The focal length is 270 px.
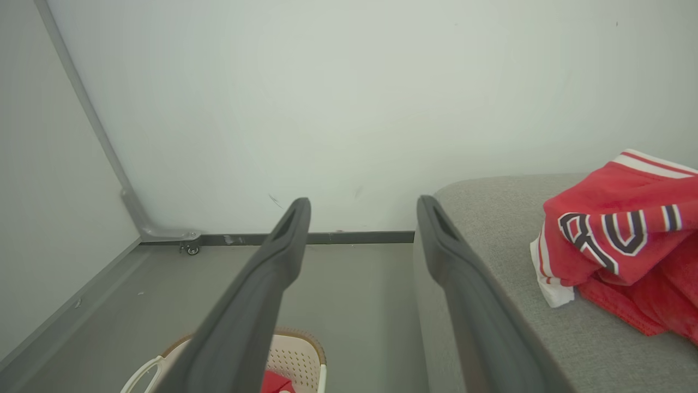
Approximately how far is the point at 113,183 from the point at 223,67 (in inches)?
20.60

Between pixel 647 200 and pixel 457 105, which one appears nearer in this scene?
pixel 647 200

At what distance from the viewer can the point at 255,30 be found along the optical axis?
1.993 ft

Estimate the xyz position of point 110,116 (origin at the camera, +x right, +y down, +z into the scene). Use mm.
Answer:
(-698, -293, 758)

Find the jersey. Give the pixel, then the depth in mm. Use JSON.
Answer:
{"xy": [627, 234], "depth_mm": 188}

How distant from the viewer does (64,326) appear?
0.668 m

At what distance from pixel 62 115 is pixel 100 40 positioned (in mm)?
222

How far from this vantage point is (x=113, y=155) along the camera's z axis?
0.812 metres

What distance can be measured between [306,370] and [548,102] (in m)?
0.786

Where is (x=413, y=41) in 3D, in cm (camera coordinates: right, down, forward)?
(13.5, -38.2, 58.4)

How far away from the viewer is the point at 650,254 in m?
0.181

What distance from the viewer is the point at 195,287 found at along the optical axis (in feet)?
2.643

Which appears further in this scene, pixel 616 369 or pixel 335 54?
pixel 335 54

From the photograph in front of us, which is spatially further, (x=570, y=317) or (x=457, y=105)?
(x=457, y=105)

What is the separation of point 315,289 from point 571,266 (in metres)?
0.640

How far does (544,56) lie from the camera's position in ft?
1.854

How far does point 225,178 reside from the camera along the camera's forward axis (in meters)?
0.829

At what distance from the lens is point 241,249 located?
3.095 feet
